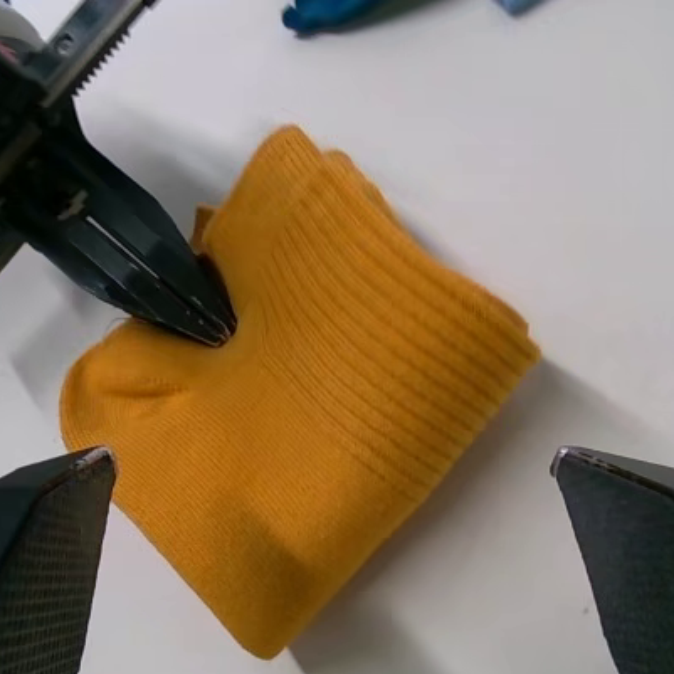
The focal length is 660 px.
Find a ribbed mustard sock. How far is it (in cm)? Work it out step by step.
Position in the image: (278, 449)
Edge pixels: (148, 535), (415, 244)
Apparent span = √((415 − 148)² + (535 − 244)²) = 395 px
Real span ≈ 8.3 cm
Depth = focal length × real span ÷ apparent span = 660 × 8.3 ÷ 395 = 13.9 cm
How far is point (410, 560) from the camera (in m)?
0.135
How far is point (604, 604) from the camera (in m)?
0.091
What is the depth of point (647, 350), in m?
0.132
